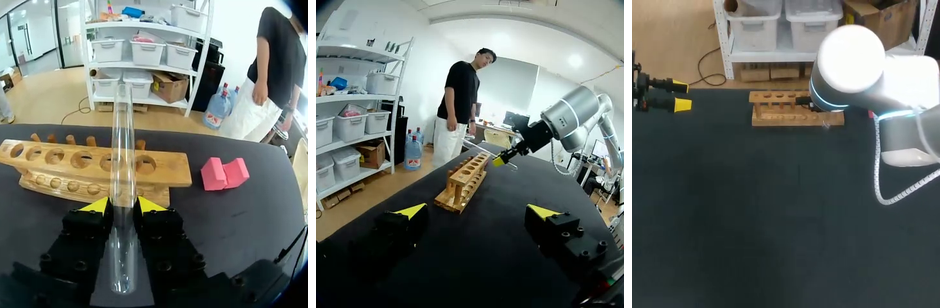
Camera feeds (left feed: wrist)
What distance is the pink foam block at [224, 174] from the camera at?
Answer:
About 0.199 m
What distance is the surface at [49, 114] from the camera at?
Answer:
About 1.338 m
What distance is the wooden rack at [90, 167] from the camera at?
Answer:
About 0.113 m
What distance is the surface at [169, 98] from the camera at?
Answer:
About 1.397 m
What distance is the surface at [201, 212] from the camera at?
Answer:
About 0.193 m
